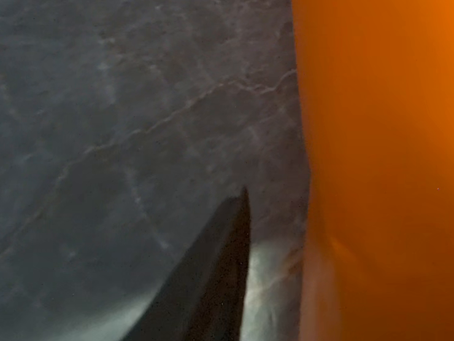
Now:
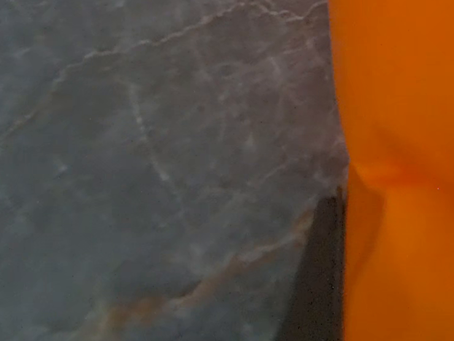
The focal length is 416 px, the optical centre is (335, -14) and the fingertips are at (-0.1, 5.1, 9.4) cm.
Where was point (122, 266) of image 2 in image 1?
[134, 328]
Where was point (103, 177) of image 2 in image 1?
[109, 255]
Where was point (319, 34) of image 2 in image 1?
[290, 101]
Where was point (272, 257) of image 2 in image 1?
[263, 296]
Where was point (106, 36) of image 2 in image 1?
[101, 132]
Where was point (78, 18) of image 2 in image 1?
[74, 119]
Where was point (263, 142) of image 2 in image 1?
[248, 201]
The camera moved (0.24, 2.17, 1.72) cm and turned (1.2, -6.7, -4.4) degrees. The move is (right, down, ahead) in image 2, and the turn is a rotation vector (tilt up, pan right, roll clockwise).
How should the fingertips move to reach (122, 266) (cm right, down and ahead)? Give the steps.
In image 1: (134, 328)
Lens distortion: small, but non-square pixels can throw off triangulation
Depth by eye ≈ 9.1 cm
Right of the camera ≈ -4.7 cm
Down from the camera ≈ 5.7 cm
Offset = (right, down, depth) − fingertips = (-4.7, 5.7, 9.1) − (-0.1, 5.1, 9.4) = (-4.6, 0.6, -0.3) cm
If I closed now, would that point be between the fingertips? maybe
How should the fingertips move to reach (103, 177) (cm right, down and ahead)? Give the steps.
In image 1: (109, 255)
Lens distortion: small, but non-square pixels can throw off triangulation
Depth by eye ≈ 9.1 cm
Right of the camera ≈ -5.1 cm
Down from the camera ≈ 3.9 cm
Offset = (right, down, depth) − fingertips = (-5.1, 3.9, 9.1) − (-0.1, 5.1, 9.4) = (-5.0, -1.2, -0.3) cm
If I closed now, would that point be between the fingertips? no
